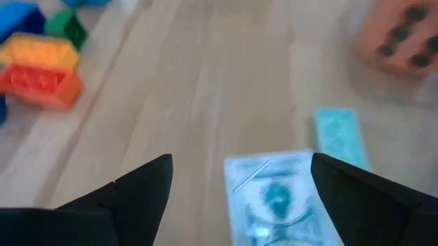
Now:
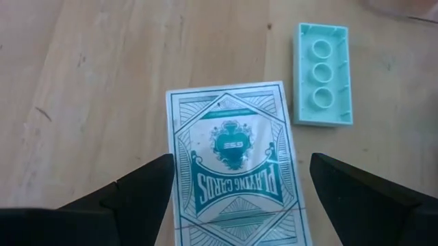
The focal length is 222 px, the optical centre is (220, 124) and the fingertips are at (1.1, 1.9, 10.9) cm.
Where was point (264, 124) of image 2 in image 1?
[300, 182]
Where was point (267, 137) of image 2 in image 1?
[302, 192]
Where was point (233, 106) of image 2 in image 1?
[276, 169]
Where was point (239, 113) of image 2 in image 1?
[281, 174]
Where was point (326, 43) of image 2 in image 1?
[340, 122]
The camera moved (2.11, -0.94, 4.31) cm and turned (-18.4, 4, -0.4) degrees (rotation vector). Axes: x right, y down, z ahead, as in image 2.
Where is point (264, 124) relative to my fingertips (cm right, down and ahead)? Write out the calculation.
In image 1: (300, 182)
Lens distortion: small, but the parallax is too slight for a reliable depth
Depth by eye ≈ 11.7 cm
Right of the camera = (x - centre x) × depth / focal length = (264 - 220) × 11.7 / 222 = 2.3 cm
Down from the camera = (y - centre y) × depth / focal length = (124 - 124) × 11.7 / 222 = 0.0 cm
Offset = (right, down, depth) - fingertips = (2.3, 0.0, 11.7) - (1.1, 1.9, 10.9) = (1.2, -1.9, 0.8) cm
Between the fingers? maybe
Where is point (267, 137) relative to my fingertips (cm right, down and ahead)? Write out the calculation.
In image 1: (302, 192)
Lens distortion: small, but the parallax is too slight for a reliable depth
Depth by eye ≈ 11.5 cm
Right of the camera = (x - centre x) × depth / focal length = (267 - 220) × 11.5 / 222 = 2.4 cm
Down from the camera = (y - centre y) × depth / focal length = (137 - 124) × 11.5 / 222 = 0.7 cm
Offset = (right, down, depth) - fingertips = (2.4, 0.7, 11.5) - (1.1, 1.9, 10.9) = (1.3, -1.2, 0.6) cm
Between the fingers? maybe
